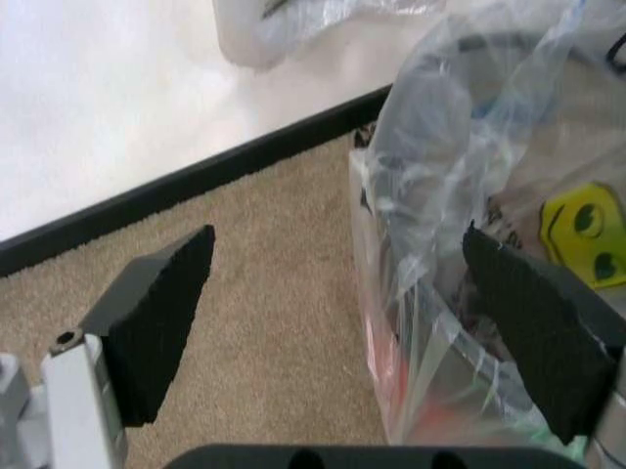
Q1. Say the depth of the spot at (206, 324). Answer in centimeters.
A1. Approx. 44.6 cm.

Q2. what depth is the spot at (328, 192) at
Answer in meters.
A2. Approx. 0.534 m.

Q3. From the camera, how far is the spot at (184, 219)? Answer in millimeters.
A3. Approx. 517 mm.

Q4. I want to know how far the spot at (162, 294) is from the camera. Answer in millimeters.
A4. Approx. 89 mm.

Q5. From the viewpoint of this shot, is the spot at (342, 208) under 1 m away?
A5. Yep.

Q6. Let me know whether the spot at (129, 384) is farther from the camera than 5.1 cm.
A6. Yep.

